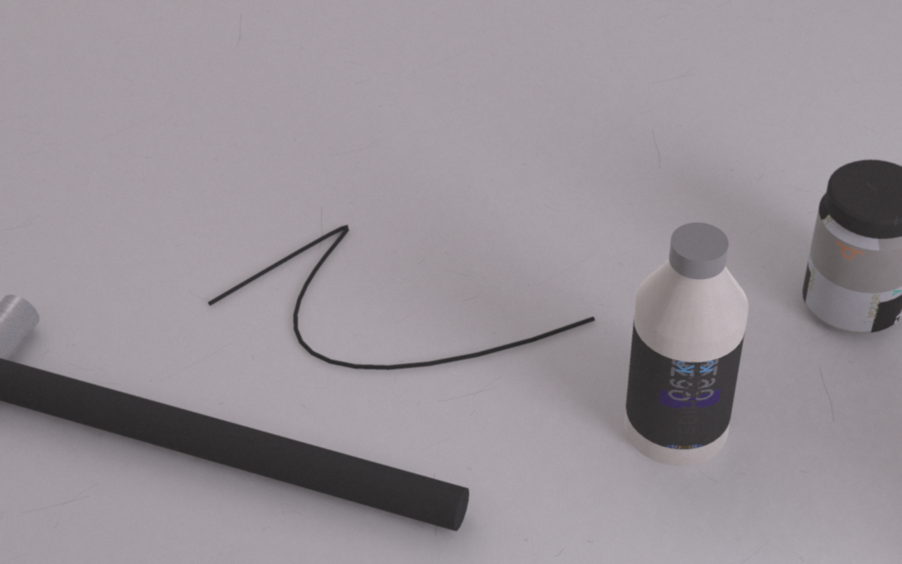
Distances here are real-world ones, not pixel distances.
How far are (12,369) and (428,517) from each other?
0.887 ft

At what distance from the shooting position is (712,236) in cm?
78.9

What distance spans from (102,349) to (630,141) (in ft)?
1.311

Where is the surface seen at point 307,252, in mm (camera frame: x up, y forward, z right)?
(19, 1003, -96)

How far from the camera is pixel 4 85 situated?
3.752 feet

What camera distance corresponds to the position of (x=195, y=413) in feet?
2.862

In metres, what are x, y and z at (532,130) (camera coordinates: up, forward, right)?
(0.110, 1.091, 0.059)

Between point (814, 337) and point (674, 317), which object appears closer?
point (674, 317)

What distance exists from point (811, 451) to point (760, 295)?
0.425 feet

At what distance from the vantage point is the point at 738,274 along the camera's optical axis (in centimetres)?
98.0

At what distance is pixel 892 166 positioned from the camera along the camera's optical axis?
907 mm

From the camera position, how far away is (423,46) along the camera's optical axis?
116.9cm

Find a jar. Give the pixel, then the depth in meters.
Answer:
[857, 249], 0.887 meters

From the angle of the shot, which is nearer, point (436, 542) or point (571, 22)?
point (436, 542)

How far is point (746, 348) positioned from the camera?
932mm

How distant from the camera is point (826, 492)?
0.851 m

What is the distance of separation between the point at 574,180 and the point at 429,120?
0.124 m

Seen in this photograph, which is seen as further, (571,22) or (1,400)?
(571,22)
